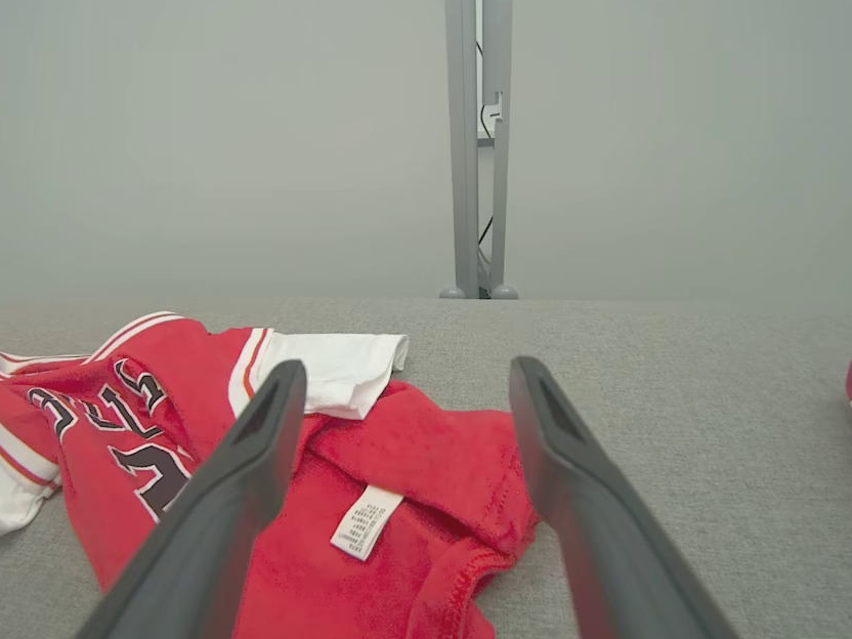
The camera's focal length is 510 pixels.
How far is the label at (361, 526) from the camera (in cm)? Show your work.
Real size ≈ 2.9 cm
Endpoints: (346, 552), (384, 489)
Size in pixels = √((384 - 346)² + (552 - 489)²) = 74 px
Depth = focal length × real size / size in pixels = 510 × 2.9 / 74 = 20.0 cm
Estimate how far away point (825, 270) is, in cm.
63.4
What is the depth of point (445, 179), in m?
0.66
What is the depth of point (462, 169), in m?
0.65
